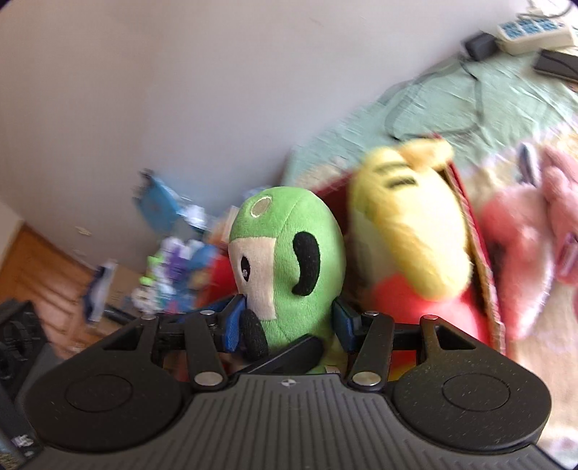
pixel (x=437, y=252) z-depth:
0.104m
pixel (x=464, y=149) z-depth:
0.290m
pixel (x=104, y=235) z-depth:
1.320m
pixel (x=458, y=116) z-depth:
0.318m
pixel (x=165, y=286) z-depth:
0.871m
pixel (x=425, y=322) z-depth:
0.081m
